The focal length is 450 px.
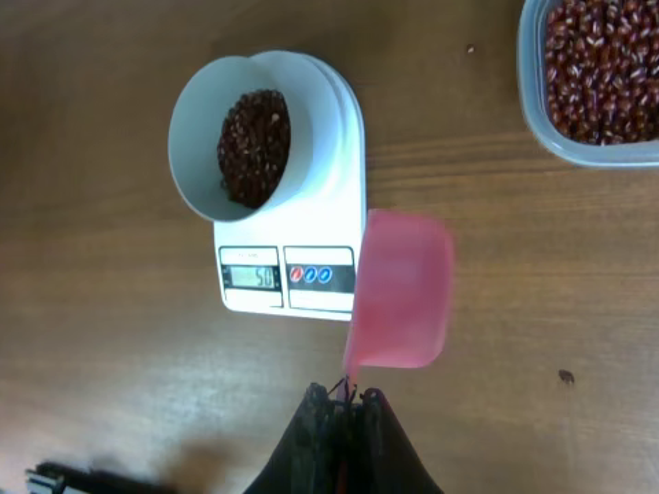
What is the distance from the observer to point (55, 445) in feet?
2.056

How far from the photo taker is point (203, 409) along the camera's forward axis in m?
0.478

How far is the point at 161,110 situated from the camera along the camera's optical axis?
0.488 metres

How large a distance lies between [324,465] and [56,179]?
0.647 meters

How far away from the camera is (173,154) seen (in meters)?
0.361

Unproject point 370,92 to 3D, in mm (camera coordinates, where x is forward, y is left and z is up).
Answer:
(364, -34, 127)

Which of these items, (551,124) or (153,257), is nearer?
(551,124)

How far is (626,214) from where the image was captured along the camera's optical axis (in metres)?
0.276

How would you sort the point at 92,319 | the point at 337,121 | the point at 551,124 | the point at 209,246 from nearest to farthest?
1. the point at 551,124
2. the point at 337,121
3. the point at 209,246
4. the point at 92,319

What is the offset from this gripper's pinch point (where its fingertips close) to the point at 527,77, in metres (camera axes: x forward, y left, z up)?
(0.140, -0.103, 0.127)

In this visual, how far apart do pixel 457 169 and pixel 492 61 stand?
3.17 inches

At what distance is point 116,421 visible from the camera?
55.6cm

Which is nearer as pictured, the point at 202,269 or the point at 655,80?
the point at 655,80

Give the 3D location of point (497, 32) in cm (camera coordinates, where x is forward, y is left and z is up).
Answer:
(31.1, -12.1, 15.4)

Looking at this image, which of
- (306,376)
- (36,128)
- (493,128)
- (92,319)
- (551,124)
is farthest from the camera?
(36,128)

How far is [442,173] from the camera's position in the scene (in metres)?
0.336

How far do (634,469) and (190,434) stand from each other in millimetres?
414

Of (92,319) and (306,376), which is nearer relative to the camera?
(306,376)

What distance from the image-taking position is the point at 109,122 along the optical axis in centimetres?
53.4

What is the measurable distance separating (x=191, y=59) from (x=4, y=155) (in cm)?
37.8

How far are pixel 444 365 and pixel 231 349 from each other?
0.218 m

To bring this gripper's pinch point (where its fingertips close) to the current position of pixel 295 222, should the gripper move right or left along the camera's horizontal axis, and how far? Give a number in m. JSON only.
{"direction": "left", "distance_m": 0.033}

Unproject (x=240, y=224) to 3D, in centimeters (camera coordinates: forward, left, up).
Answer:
(40.6, 7.9, 2.0)

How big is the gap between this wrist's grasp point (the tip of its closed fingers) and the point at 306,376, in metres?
0.326

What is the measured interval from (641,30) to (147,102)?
45.8cm

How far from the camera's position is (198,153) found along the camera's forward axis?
0.374 m

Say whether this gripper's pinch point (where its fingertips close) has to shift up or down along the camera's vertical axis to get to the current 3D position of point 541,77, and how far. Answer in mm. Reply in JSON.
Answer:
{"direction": "up", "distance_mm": 128}
